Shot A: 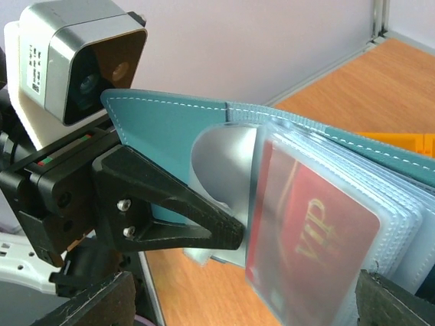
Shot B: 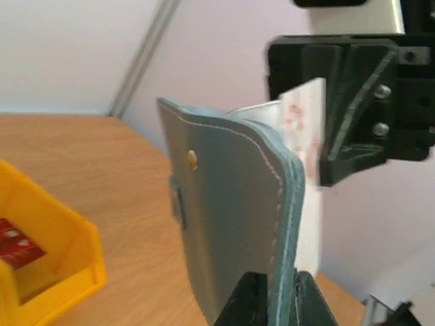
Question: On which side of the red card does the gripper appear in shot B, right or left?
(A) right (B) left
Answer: (A)

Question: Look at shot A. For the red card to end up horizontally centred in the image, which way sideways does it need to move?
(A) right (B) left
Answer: (B)

